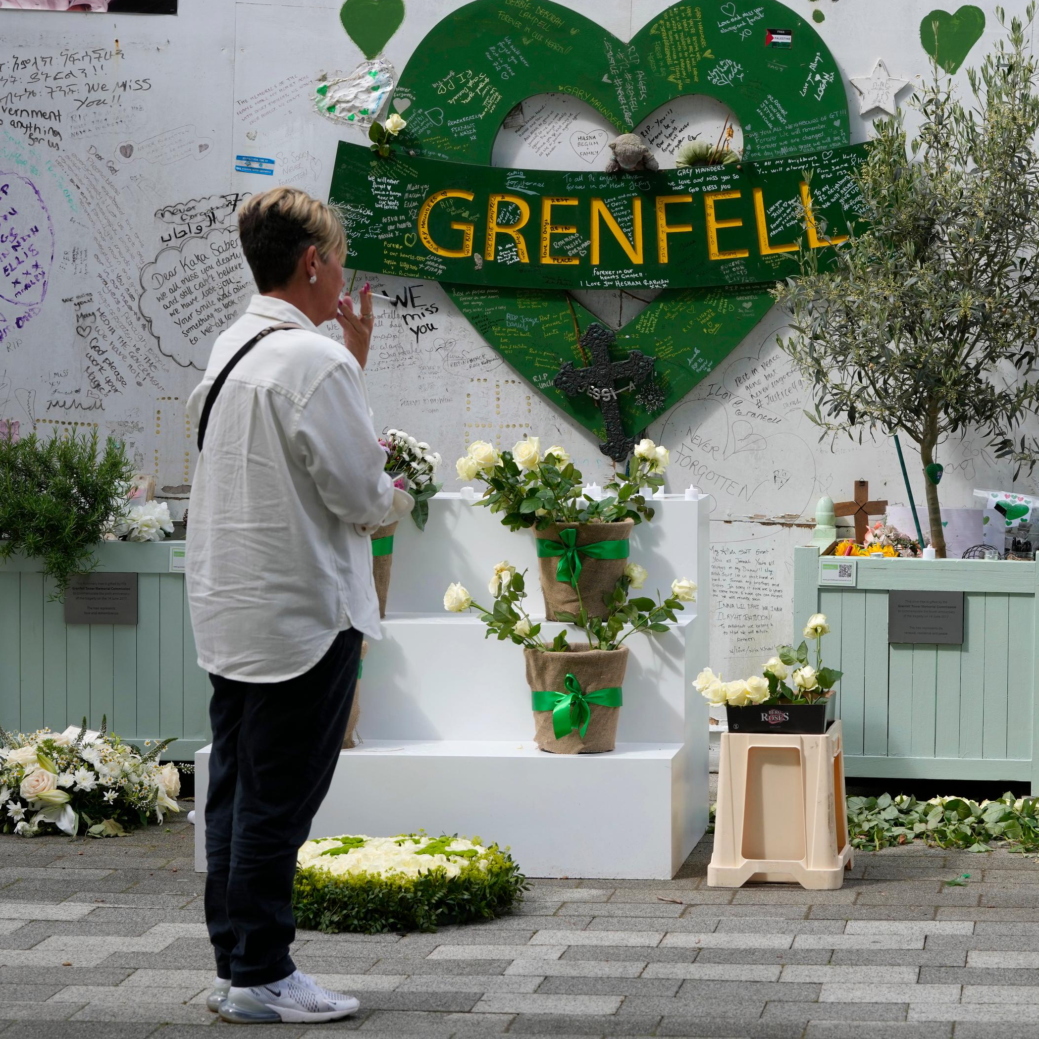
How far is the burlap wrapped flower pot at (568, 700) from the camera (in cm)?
505.1
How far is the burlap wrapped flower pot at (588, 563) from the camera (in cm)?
518.4
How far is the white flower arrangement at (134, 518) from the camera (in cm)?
613.7
